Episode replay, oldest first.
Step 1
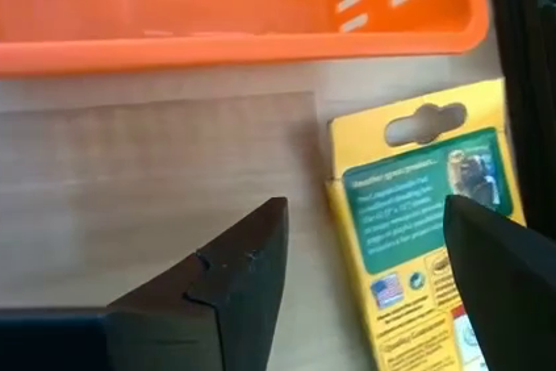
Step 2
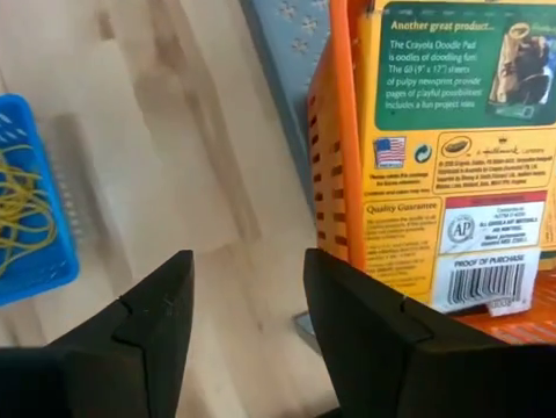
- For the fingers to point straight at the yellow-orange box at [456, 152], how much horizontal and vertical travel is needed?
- Right: 6.9 centimeters / up: 2.8 centimeters.
